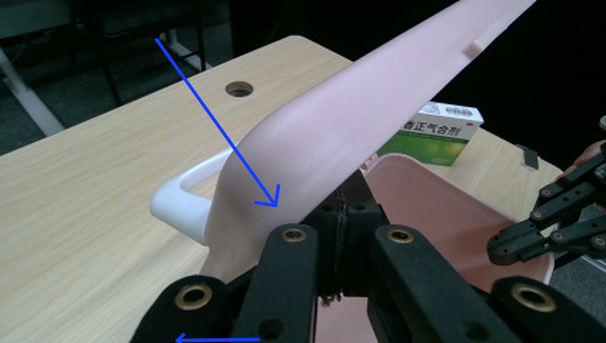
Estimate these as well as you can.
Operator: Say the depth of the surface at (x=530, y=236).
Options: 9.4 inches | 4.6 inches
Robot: 9.4 inches
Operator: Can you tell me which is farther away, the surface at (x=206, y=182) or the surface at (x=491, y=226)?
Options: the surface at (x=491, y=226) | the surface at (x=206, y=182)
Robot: the surface at (x=206, y=182)
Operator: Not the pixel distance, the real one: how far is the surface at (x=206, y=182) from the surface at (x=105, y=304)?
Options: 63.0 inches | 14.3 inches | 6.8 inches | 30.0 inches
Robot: 6.8 inches
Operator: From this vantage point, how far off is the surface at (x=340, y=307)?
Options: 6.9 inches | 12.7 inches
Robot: 12.7 inches
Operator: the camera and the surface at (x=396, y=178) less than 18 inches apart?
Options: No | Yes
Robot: Yes
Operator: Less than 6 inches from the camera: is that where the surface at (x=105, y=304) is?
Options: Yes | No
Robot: No
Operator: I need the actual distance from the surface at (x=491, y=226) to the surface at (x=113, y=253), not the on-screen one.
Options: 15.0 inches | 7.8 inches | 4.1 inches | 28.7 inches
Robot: 15.0 inches
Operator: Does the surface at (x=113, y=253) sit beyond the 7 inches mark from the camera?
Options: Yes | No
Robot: Yes
